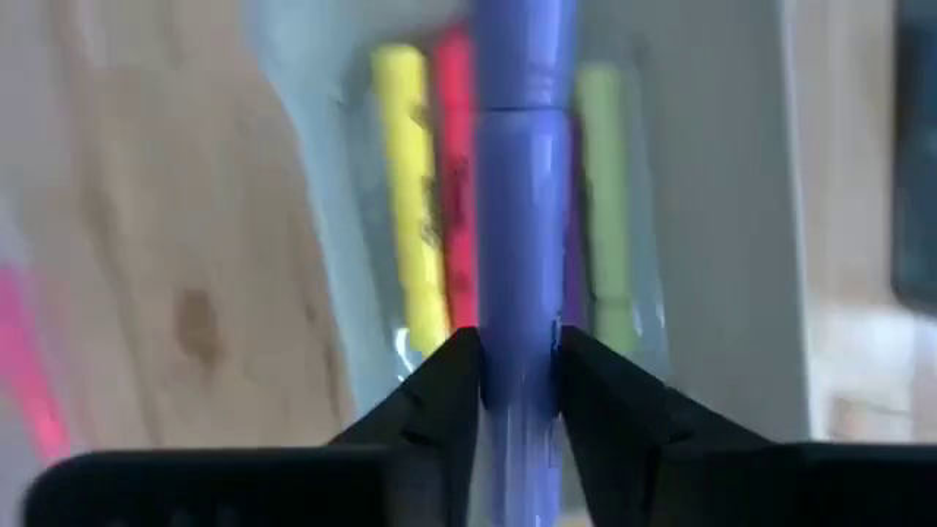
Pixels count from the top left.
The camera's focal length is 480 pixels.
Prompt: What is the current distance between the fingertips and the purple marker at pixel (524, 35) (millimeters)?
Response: Approximately 64 mm

